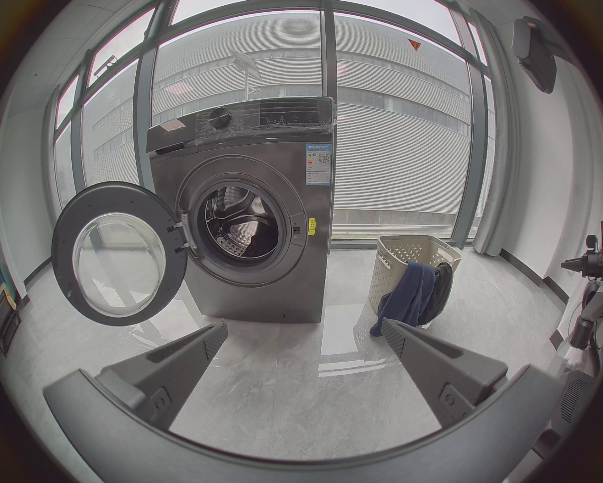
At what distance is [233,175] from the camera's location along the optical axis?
0.429m

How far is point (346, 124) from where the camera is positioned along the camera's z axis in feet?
3.278

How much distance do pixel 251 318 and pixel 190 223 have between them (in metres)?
0.479

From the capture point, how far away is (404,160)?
3.620ft

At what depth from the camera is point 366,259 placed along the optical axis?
1205 millimetres

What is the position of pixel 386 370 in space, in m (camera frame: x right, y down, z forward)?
(0.328, 0.499, 0.478)

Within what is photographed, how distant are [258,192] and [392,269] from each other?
561 mm

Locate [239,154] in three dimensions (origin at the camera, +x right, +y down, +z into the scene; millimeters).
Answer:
(-166, -232, 395)

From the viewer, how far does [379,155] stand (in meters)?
1.096

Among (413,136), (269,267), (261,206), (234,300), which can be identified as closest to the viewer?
(269,267)

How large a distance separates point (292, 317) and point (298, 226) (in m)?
0.423

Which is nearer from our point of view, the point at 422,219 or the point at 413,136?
the point at 413,136

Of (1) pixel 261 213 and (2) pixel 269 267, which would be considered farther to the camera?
(1) pixel 261 213

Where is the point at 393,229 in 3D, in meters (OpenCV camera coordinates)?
(0.850, -0.104, 1.384)

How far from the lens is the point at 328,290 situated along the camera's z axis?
91.4 cm

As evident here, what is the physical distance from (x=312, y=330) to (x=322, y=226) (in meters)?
0.487

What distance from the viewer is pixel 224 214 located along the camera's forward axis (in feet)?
2.575

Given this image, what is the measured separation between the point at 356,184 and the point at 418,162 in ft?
1.957

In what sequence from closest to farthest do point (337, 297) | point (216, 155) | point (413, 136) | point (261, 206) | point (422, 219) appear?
point (216, 155) → point (261, 206) → point (337, 297) → point (413, 136) → point (422, 219)

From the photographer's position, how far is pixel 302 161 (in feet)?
1.326

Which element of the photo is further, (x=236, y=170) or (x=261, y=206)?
(x=261, y=206)

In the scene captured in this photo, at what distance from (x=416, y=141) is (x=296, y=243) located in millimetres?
1358

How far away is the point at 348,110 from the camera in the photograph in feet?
3.111
